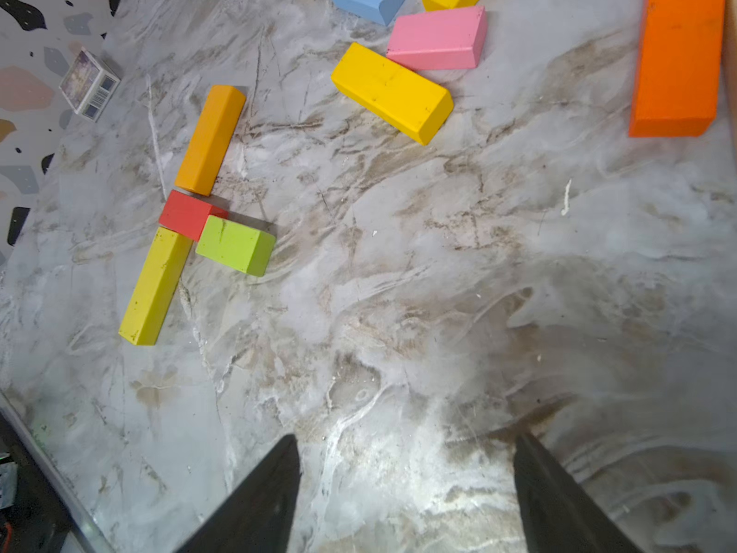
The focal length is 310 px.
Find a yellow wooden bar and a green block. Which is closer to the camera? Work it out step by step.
Yellow wooden bar: at (165, 260), depth ≈ 25.4 cm
Green block: at (233, 244), depth ≈ 22.5 cm
Comparison: 22.5 < 25.4
Closer: green block
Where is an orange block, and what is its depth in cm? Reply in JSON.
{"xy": [679, 64], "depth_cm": 14.0}
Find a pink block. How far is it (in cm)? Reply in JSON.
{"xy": [434, 39], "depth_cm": 19.3}
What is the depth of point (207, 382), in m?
0.23
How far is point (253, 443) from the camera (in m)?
0.20
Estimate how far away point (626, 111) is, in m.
0.16
